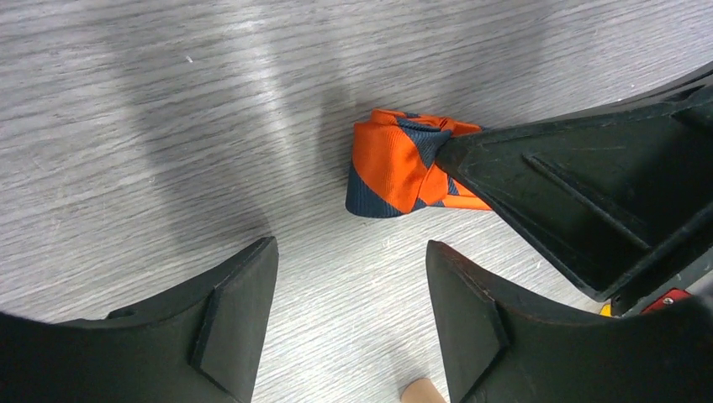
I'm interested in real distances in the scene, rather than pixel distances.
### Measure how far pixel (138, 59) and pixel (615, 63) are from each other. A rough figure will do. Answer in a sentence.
A straight line from pixel (138, 59) to pixel (615, 63) would be 23 cm long.

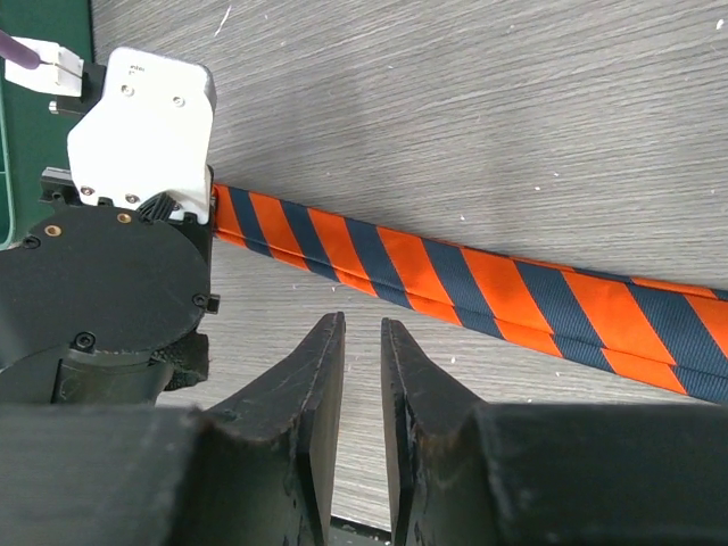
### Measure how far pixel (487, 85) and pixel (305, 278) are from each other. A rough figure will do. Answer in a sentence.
A straight line from pixel (487, 85) to pixel (305, 278) would be 17 cm long.

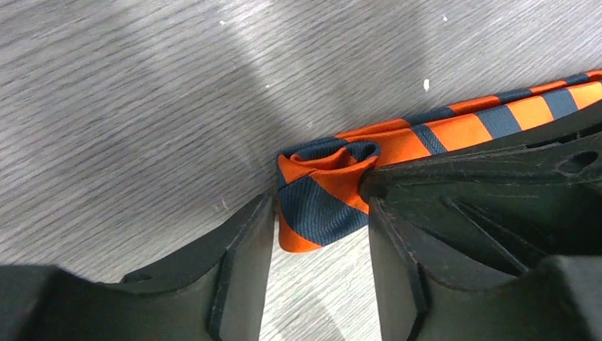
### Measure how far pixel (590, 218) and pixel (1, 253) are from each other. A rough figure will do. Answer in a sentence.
A straight line from pixel (590, 218) to pixel (1, 253) would be 16 cm long.

